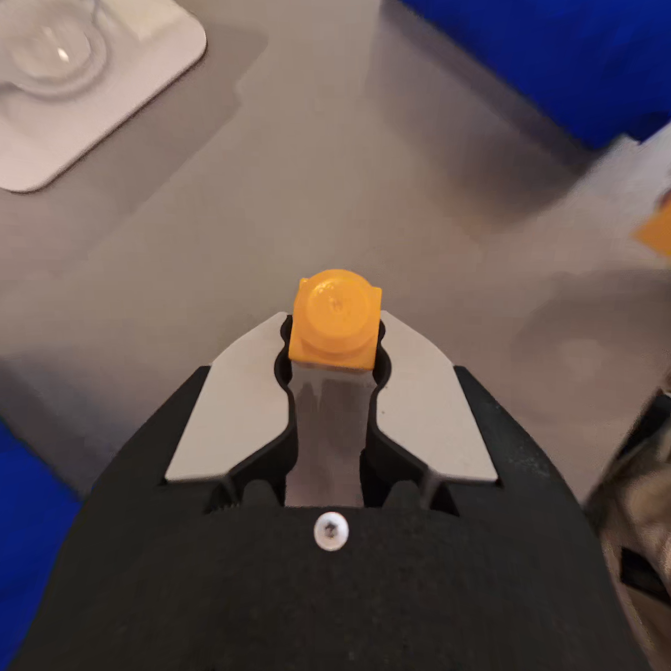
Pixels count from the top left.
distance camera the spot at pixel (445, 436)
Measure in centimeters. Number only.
7.0
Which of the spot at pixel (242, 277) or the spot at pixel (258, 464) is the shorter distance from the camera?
spot at pixel (258, 464)
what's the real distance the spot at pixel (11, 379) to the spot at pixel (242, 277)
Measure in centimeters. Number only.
18.4
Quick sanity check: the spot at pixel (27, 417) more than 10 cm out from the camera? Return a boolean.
true
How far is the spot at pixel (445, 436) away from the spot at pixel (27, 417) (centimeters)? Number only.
28.6
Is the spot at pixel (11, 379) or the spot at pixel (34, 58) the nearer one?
spot at pixel (11, 379)
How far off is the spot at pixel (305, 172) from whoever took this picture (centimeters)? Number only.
24.6
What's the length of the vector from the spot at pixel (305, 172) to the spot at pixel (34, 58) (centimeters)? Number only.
24.9
